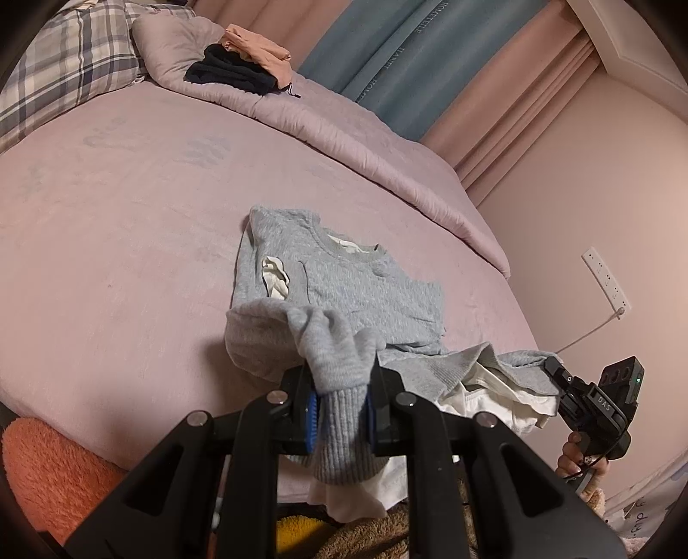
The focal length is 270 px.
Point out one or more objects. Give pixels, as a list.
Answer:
- rolled quilt [344,129]
- pink bed [108,237]
- small grey sweater [344,284]
- orange fluffy rug [52,473]
- plaid pillow [65,65]

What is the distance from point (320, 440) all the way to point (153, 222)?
0.314 metres

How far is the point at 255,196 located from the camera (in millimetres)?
401

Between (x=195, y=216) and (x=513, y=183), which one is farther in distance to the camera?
(x=513, y=183)

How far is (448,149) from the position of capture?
1.416 metres

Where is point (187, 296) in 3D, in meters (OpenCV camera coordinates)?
(-0.161, 0.014, 0.236)

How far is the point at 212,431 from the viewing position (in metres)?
0.062

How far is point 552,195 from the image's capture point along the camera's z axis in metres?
1.194

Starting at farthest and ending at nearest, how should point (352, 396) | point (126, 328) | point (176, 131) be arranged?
point (176, 131) → point (126, 328) → point (352, 396)

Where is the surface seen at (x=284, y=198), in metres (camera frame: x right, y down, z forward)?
(-0.106, -0.148, 0.444)

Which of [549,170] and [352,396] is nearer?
[352,396]

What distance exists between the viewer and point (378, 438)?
0.066 metres

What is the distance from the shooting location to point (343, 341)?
0.103m

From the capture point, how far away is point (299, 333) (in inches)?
4.26

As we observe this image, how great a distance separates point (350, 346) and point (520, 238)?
67.13 inches

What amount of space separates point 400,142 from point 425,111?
342 millimetres

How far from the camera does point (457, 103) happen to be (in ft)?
3.909

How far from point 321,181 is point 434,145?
3.856ft
